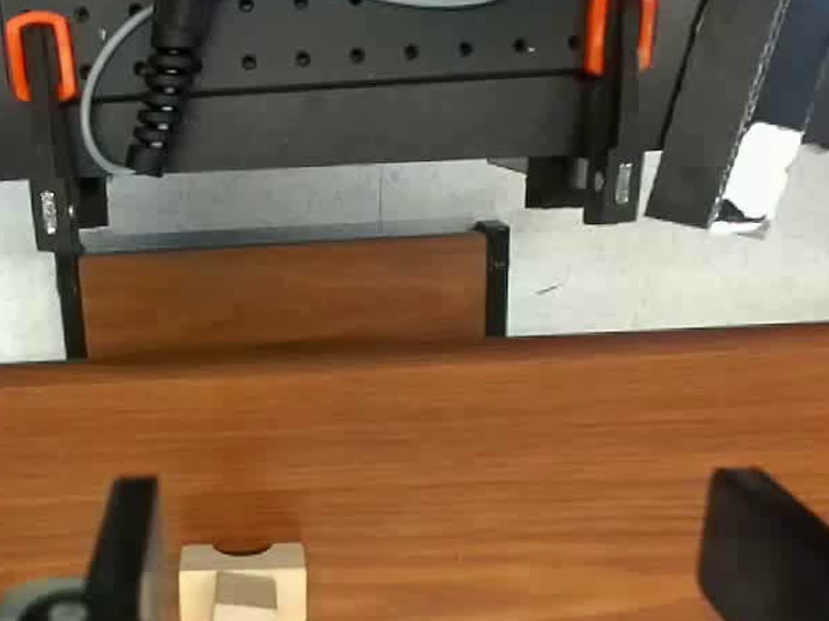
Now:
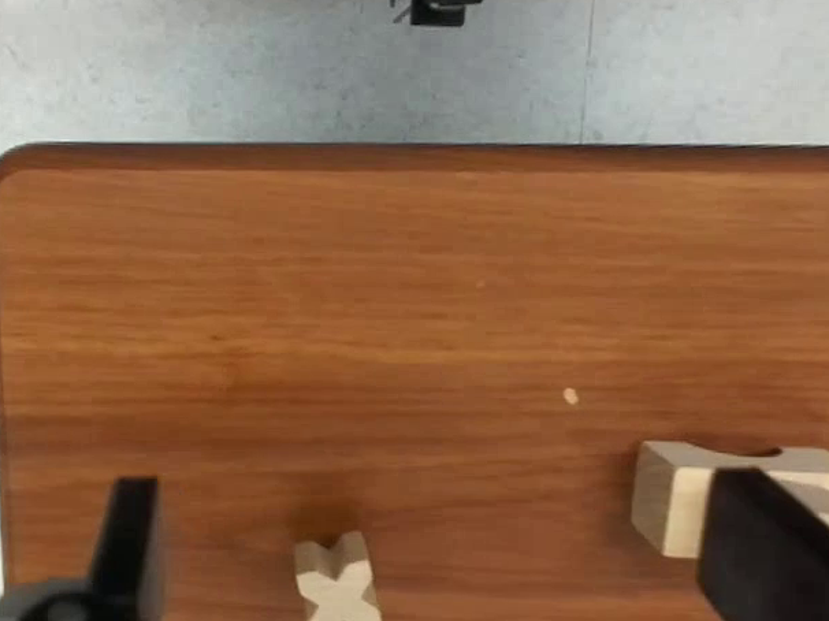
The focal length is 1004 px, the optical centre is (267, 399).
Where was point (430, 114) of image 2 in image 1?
hidden
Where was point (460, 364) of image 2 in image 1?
[57, 504]
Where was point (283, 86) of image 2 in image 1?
hidden
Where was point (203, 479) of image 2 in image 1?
out of view
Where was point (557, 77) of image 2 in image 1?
hidden
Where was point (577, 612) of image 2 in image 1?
out of view
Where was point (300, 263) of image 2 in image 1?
out of view
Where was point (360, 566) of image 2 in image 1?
out of view
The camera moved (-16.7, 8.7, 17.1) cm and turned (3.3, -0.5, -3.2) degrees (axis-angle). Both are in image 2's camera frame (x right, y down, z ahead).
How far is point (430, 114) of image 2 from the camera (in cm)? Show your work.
Same point in image 1: hidden, so can't triangulate
Depth by eye ≈ 104.6 cm
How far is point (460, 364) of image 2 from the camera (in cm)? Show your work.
Same point in image 1: (57, 504)
Lens distortion: small
Without the rotation = (57, 504) rotated by (-3.3, 0.5, 3.2) degrees = (57, 551)
Parallax in x = 57 − 460 = -403 px
Pixels from centre = 57 − 267 = -210 px
Depth = (focal length × move right − pixels from centre × move ahead) / parallax = (1004 × (-16.7) − (-210) × 17.1) / (-403) = (-16766.8 − (-3591)) / (-403) = -13175.8 / (-403) = 32.7 cm
